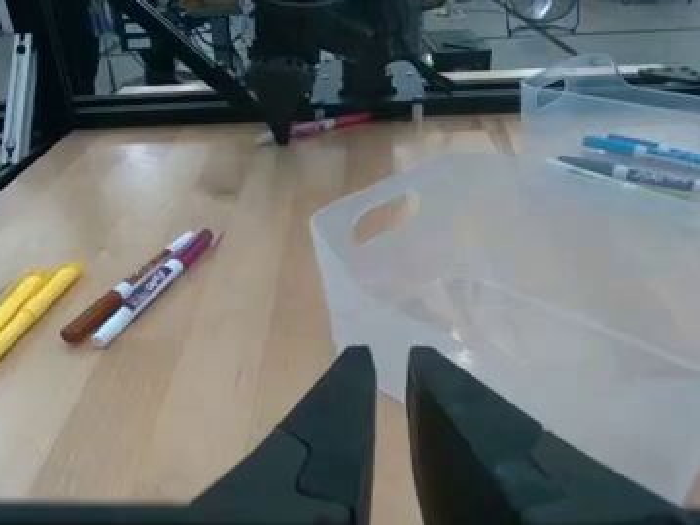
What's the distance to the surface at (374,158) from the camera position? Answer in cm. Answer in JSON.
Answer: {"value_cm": 64}
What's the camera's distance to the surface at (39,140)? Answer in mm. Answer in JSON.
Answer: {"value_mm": 734}
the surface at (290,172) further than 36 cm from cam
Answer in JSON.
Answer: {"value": true}
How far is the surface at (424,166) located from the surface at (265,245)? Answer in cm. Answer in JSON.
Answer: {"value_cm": 17}
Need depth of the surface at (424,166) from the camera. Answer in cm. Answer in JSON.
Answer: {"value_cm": 35}
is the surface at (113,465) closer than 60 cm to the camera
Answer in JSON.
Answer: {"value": true}
